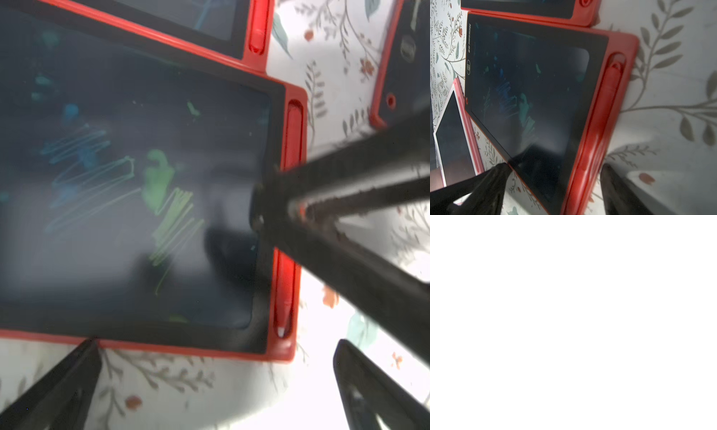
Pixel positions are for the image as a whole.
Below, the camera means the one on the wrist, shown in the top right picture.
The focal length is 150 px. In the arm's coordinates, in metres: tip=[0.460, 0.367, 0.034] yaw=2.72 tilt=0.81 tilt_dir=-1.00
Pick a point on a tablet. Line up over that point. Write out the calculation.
Tablet: at (532, 86)
Going straight down, the gripper lands at: (565, 165)
Gap right in the image: about -0.030 m
Gap up in the image: about 0.050 m
Image right, in the arm's axes = (cos(yaw), sin(yaw)) = (cos(2.72), sin(2.72)) = (-0.912, 0.409)
Image up, in the arm's axes = (-sin(yaw), cos(yaw)) = (-0.409, -0.912)
Move = gap right * image right + gap up * image up = -0.030 * (-0.912, 0.409) + 0.050 * (-0.409, -0.912) = (0.007, -0.058) m
Target = tip + move = (0.460, 0.367) + (0.007, -0.058) = (0.467, 0.309) m
Length of the move = sqrt(0.007^2 + (-0.058)^2) = 0.058 m
Lined up before the move (within 0.02 m)? 0.058 >= 0.02, so no
